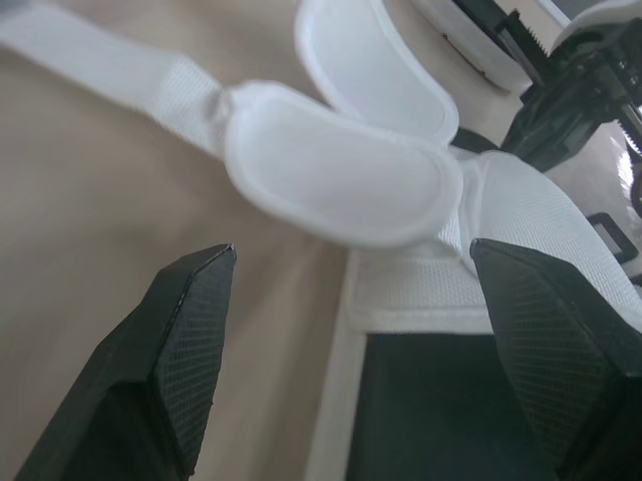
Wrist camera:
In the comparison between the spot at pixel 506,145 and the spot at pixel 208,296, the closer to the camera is the spot at pixel 208,296.
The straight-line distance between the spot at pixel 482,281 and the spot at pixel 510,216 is 0.046 metres.
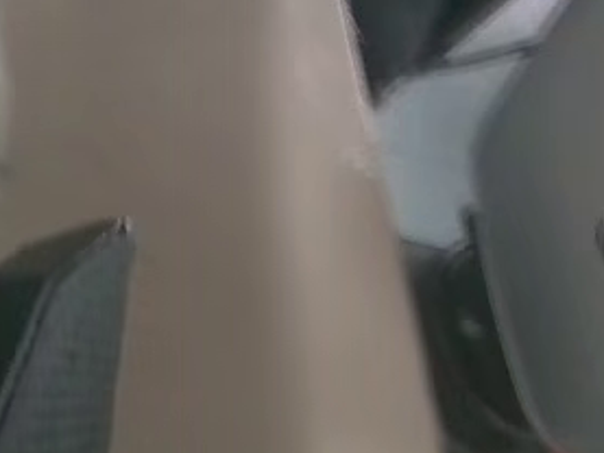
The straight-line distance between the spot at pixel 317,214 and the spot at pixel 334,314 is 0.036 metres.
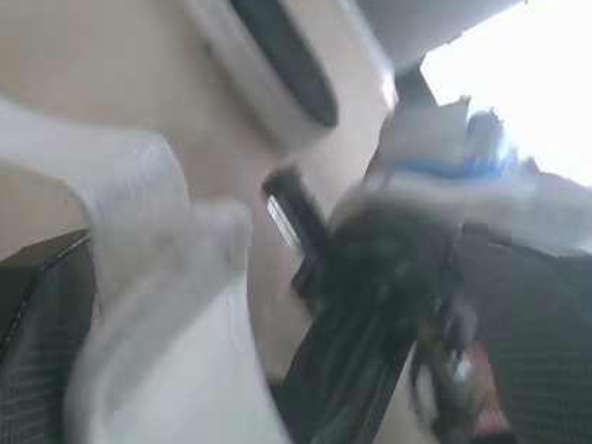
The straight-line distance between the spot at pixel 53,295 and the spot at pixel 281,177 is 0.159 metres.
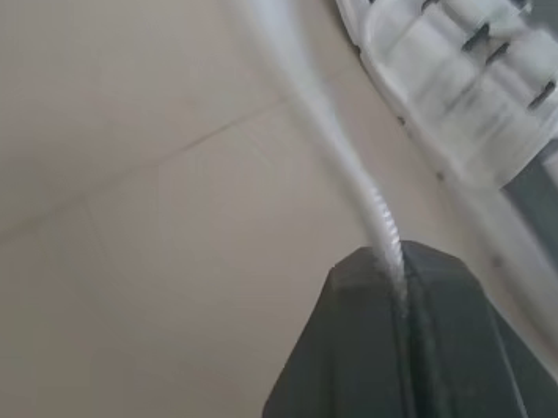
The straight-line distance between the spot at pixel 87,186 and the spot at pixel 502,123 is 0.210 metres.
